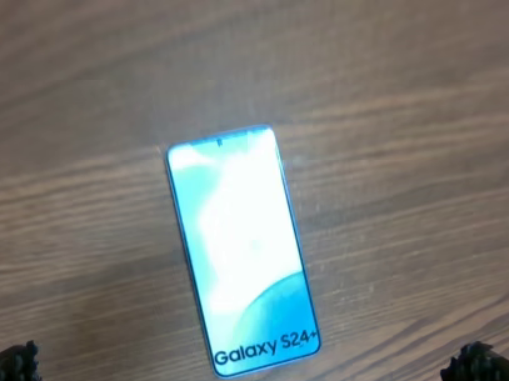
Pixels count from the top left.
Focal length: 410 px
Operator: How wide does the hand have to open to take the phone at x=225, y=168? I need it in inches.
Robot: Just about 3.0 inches.
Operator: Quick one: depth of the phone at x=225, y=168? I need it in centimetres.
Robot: 27.5 centimetres, roughly.
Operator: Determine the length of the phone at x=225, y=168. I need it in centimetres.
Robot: around 15.8 centimetres
